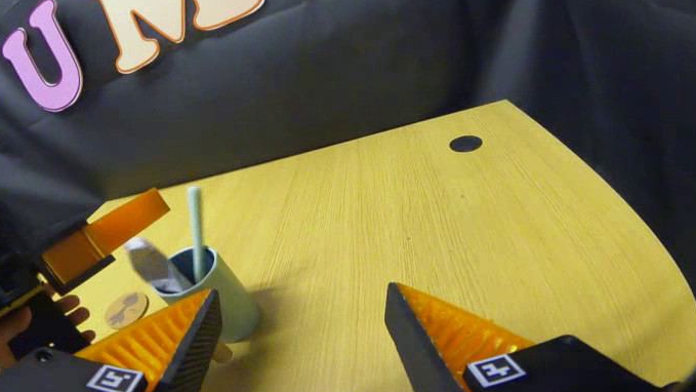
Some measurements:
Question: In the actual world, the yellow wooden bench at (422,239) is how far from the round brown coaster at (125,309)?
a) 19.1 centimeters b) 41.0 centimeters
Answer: b) 41.0 centimeters

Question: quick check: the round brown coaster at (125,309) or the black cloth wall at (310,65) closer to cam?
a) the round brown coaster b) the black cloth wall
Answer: a) the round brown coaster

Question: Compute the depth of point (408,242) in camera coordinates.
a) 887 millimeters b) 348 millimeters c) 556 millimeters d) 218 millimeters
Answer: b) 348 millimeters

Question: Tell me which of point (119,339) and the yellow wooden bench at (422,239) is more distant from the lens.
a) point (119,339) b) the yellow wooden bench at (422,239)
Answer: b) the yellow wooden bench at (422,239)

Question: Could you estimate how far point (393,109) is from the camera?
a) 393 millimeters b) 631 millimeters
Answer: b) 631 millimeters

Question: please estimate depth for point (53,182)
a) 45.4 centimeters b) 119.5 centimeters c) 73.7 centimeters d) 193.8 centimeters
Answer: c) 73.7 centimeters

